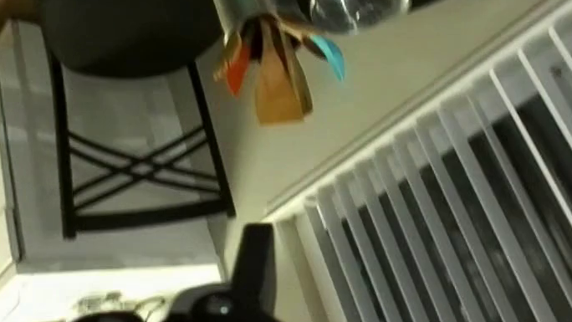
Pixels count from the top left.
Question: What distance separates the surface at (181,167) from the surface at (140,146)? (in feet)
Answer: 0.5 feet

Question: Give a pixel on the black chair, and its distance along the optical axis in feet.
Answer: (134,173), 5.7 feet

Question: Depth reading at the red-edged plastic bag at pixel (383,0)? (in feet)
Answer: Red-edged plastic bag not visible

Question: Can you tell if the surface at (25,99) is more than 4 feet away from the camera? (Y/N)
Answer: Y

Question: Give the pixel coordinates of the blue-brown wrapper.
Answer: No blue-brown wrapper in this image

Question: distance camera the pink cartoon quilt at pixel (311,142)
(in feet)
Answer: Not in frame

